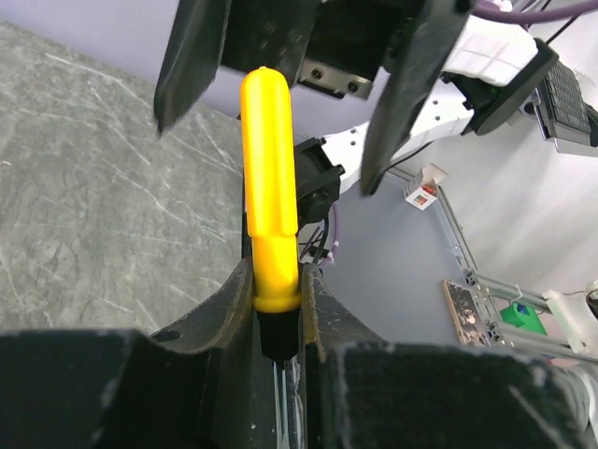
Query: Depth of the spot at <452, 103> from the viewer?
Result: 0.456 m
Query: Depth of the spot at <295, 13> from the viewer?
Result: 0.169 m
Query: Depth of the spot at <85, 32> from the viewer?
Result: 0.573 m
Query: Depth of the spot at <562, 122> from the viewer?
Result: 0.534 m
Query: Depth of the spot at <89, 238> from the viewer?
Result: 0.394 m
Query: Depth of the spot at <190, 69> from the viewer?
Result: 0.136 m
